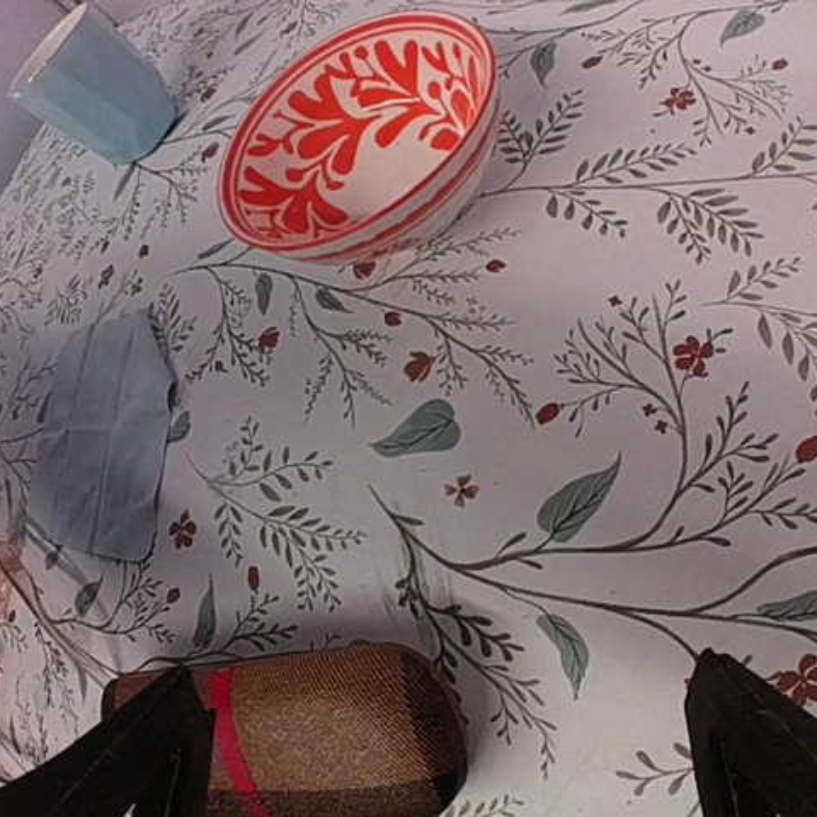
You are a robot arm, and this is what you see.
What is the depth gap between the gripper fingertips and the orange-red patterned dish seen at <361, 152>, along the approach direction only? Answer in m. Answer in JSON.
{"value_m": 0.198}

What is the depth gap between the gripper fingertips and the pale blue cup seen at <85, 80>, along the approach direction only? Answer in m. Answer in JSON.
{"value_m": 0.278}

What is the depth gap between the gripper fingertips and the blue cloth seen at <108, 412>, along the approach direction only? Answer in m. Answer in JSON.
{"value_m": 0.194}

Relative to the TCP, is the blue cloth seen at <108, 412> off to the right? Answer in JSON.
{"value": false}

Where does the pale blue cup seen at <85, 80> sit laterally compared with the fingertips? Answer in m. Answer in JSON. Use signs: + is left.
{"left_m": 0.225}

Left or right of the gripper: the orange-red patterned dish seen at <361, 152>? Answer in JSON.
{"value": "left"}

